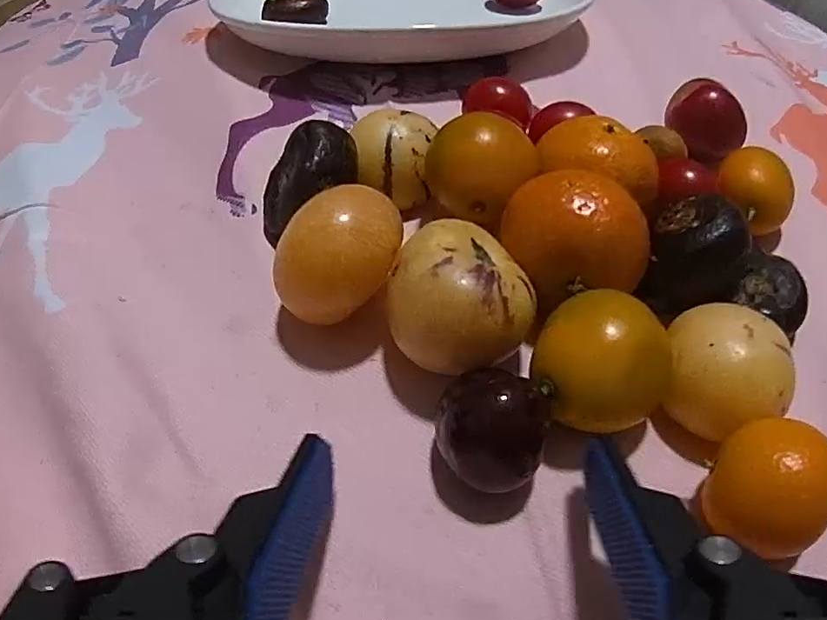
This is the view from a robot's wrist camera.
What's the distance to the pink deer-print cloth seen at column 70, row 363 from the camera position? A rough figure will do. The pink deer-print cloth seen at column 70, row 363 sits about 14 centimeters away.
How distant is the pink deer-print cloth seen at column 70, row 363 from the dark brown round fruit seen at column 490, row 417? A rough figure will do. Looks like 13 centimeters.
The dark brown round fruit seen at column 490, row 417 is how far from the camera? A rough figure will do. About 12 centimeters.
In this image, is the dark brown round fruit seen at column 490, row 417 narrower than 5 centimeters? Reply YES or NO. YES.
